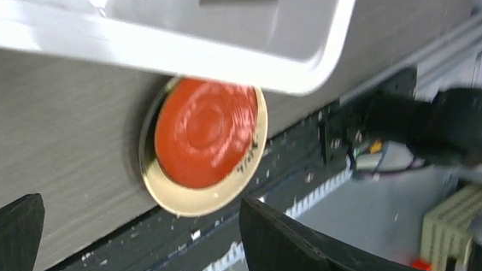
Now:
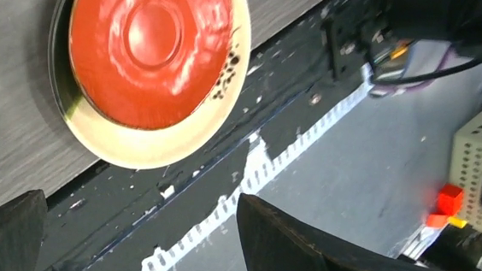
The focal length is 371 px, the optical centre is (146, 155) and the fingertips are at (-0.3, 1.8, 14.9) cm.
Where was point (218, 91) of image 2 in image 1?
[241, 167]
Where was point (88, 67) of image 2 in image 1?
[164, 143]
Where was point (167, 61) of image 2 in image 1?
[212, 144]
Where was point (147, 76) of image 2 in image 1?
[198, 153]
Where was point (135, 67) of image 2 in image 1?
[191, 147]
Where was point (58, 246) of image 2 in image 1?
[116, 265]
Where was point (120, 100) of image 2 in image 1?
[178, 166]
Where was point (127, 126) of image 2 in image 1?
[179, 185]
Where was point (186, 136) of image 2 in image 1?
[216, 196]
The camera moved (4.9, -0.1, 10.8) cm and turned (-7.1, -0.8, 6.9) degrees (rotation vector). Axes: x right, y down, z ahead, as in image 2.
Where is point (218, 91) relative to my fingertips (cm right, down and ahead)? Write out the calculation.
Match in image 1: (241, 167)
Lens distortion: small
Without the rotation = (241, 167) rotated by (7.1, 0.8, -6.9) degrees = (245, 109)
Parallax in x = 245 - 218 = 27 px
Pixels from centre = 245 - 146 = 99 px
Depth = (focal length × move right - pixels from centre × move ahead) / parallax = (371 × 4.9 - 99 × 10.8) / 27 = (1817.9 - 1069.2) / 27 = 748.7 / 27 = 27.7 cm
Right of the camera = (x - centre x) × depth / focal length = (218 - 146) × 27.7 / 371 = 5.4 cm
Down from the camera = (y - centre y) × depth / focal length = (91 - 155) × 27.7 / 371 = -4.8 cm
From the fingertips = (right, down, depth) - fingertips = (5.4, -4.8, 27.7) - (-0.3, 1.8, 14.9) = (5.7, -6.6, 12.8) cm
If I closed now, would that point be between the fingertips? no
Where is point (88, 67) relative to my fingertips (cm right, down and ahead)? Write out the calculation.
Match in image 1: (164, 143)
Lens distortion: small
Without the rotation = (164, 143) rotated by (7.1, 0.8, -6.9) degrees = (165, 94)
Parallax in x = 165 - 88 = 77 px
Pixels from centre = 165 - 146 = 19 px
Depth = (focal length × move right - pixels from centre × move ahead) / parallax = (371 × 4.9 - 19 × 10.8) / 77 = (1817.9 - 205.2) / 77 = 1612.7 / 77 = 20.9 cm
Right of the camera = (x - centre x) × depth / focal length = (88 - 146) × 20.9 / 371 = -3.3 cm
Down from the camera = (y - centre y) × depth / focal length = (67 - 155) × 20.9 / 371 = -5.0 cm
From the fingertips = (right, down, depth) - fingertips = (-3.3, -5.0, 20.9) - (-0.3, 1.8, 14.9) = (-3.0, -6.8, 6.0) cm
If I closed now, would that point be between the fingertips? no
